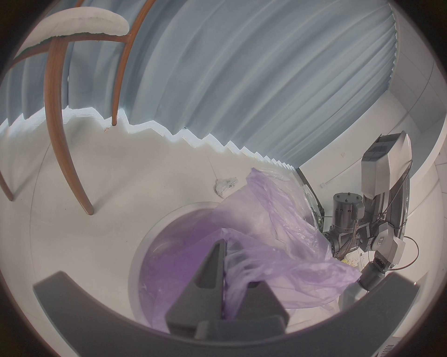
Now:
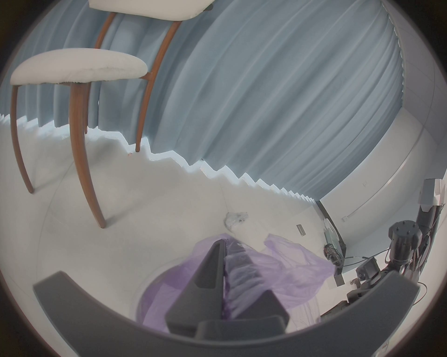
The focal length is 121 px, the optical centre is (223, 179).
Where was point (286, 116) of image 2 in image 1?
[273, 83]
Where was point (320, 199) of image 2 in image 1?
[300, 167]
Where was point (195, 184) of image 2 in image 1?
[181, 154]
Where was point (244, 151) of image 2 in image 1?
[228, 118]
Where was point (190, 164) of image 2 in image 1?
[173, 133]
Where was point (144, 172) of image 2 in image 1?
[125, 146]
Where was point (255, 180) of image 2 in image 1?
[239, 148]
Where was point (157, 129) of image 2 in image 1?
[134, 98]
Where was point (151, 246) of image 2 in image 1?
[146, 223]
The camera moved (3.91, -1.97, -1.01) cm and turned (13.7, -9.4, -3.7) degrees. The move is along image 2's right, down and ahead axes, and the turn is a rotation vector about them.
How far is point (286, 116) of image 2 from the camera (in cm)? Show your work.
Same point in image 1: (273, 83)
Lens distortion: too large to triangulate
Depth by eye ≈ 59.6 cm
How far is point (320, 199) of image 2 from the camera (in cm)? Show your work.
Same point in image 1: (300, 167)
Lens distortion: too large to triangulate
Depth by eye ≈ 194.3 cm
